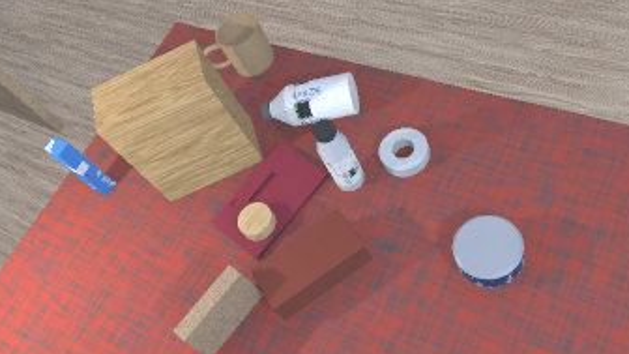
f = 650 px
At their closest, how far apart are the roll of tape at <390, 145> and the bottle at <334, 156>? 3.0 cm
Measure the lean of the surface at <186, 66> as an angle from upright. 90 deg
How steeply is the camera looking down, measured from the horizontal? 55 deg
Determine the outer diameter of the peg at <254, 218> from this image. 5.2 cm
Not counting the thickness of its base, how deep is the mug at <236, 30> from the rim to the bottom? 7.4 cm
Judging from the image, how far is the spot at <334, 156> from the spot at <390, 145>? 11.2 cm
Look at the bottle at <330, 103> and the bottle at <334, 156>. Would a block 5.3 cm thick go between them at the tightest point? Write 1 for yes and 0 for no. 1
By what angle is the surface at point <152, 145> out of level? 90 deg
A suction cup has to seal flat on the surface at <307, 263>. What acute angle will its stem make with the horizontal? 90 deg
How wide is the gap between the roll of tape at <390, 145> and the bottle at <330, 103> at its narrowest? 6.4 cm
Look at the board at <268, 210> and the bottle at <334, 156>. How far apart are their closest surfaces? 1.3 cm
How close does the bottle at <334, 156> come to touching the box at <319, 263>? 4.9 cm
